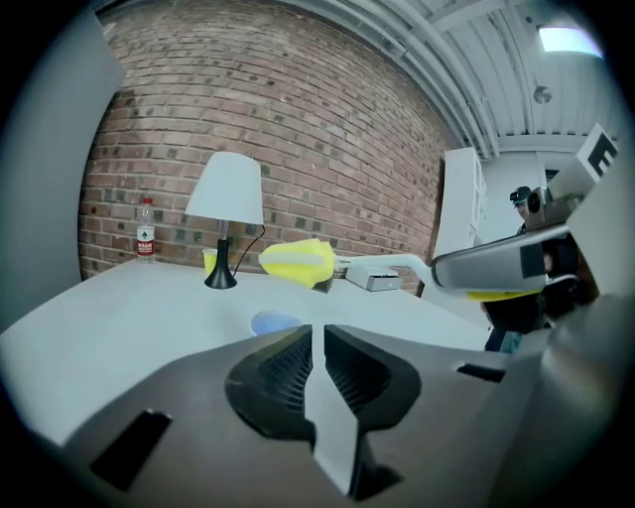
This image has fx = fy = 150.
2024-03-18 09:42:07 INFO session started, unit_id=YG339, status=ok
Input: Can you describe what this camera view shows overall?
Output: A black-fingered gripper reaches over a white table, with a second robotic arm coming in from the right and a bright yellow item at its end. On the table are a lamp, a plastic bottle and a few other small items. Part of a person can be seen in the background on the right.
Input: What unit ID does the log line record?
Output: The log line records the unit ID YG339.
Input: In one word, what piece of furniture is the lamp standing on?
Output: Table
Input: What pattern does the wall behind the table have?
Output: Reddish-brown brickwork
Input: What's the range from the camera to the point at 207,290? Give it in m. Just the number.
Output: 0.348
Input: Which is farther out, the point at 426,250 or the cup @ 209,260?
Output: point at 426,250
